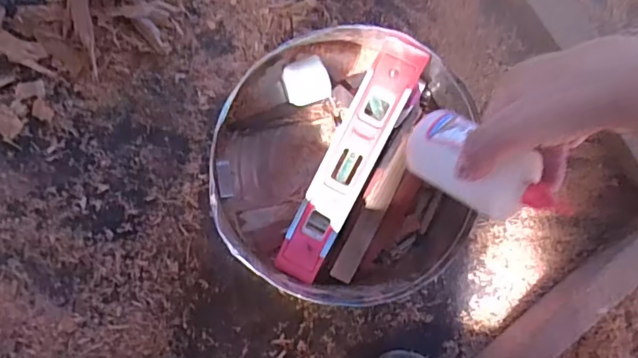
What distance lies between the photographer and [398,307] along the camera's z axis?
518mm

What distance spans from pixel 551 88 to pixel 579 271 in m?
0.316

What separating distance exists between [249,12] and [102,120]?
16.8 centimetres

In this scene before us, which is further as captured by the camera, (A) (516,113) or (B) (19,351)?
(B) (19,351)

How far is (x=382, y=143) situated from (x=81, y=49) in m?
0.280

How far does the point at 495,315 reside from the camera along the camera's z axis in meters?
0.534

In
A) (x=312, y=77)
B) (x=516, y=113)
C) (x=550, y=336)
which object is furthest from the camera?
(x=550, y=336)

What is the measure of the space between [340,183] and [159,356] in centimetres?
23.8

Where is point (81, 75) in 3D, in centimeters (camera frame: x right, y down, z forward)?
(-21.4, -9.4, 45.8)

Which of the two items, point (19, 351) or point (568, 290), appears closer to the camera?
point (19, 351)

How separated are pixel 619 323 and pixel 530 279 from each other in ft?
0.384

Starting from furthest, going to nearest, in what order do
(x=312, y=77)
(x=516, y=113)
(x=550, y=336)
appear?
1. (x=550, y=336)
2. (x=312, y=77)
3. (x=516, y=113)

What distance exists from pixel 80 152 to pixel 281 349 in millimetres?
265

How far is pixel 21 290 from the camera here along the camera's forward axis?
46.3 centimetres

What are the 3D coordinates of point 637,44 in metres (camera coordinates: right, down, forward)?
(0.161, -0.068, 0.258)

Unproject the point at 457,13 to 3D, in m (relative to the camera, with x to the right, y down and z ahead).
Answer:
(0.137, -0.163, 0.502)

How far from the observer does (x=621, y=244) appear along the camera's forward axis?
525 mm

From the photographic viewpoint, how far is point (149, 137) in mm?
472

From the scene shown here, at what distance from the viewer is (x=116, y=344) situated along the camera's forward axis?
1.561 ft

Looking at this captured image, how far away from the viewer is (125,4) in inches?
17.97

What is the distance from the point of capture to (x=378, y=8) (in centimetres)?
49.0

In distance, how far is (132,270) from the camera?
0.475 metres

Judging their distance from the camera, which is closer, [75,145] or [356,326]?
[75,145]
